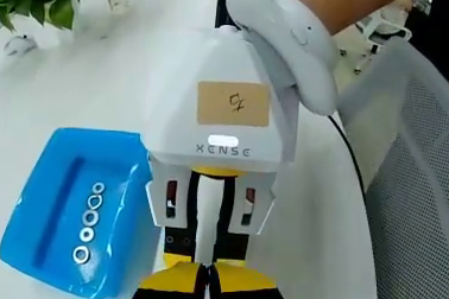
Which one is more in the foreground, the blue container or the tan sticker seen at x=226, y=102? tan sticker
Find the true width of the tan sticker seen at x=226, y=102. (in centimeters) 1.5
Length of the tan sticker seen at x=226, y=102 (centimeters)? 2.5
